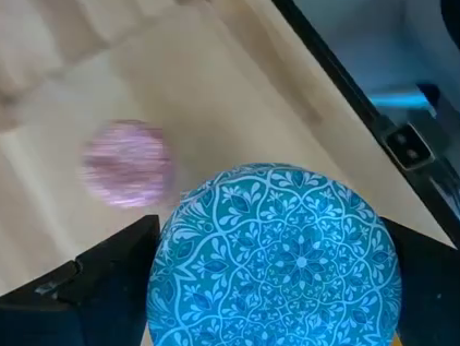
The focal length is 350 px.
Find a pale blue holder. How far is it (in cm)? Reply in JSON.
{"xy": [274, 291], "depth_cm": 7.9}
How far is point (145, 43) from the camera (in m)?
0.324
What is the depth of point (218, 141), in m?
0.305
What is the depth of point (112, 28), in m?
0.373
